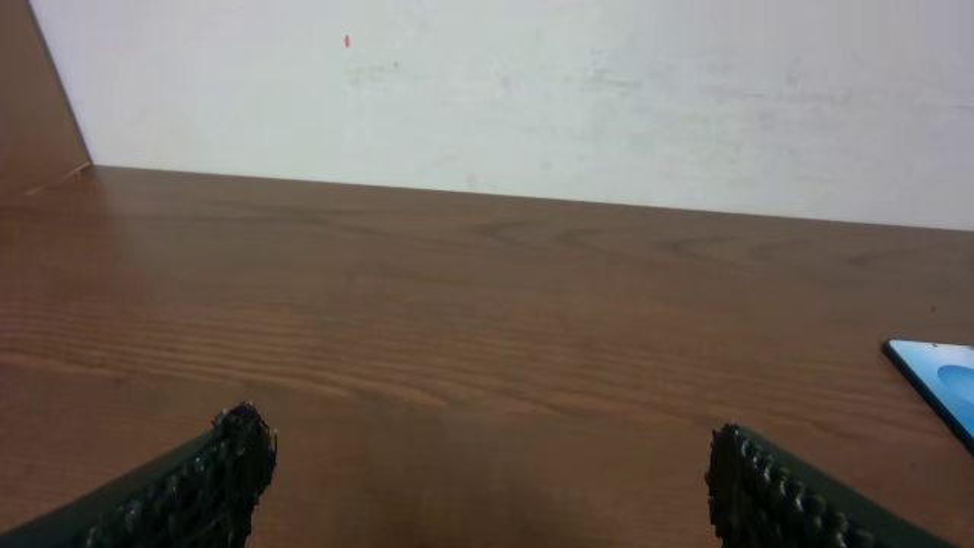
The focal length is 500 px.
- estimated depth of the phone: 0.37 m
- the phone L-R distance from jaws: right 0.34 m
